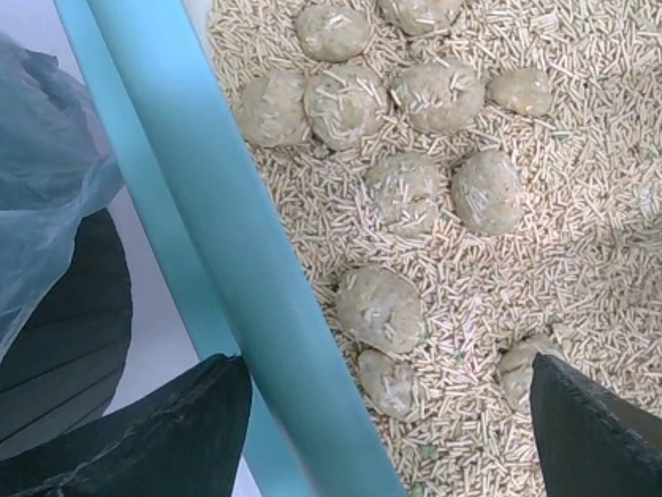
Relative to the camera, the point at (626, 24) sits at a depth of 24.7 centimetres.
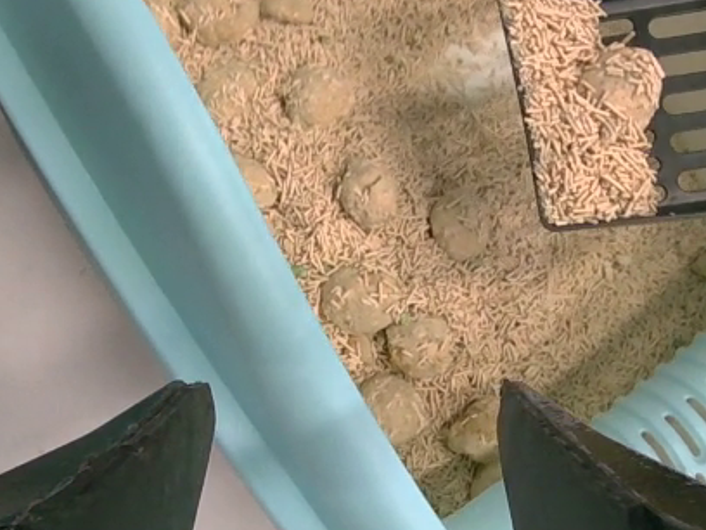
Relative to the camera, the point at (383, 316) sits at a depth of 31.3 centimetres.
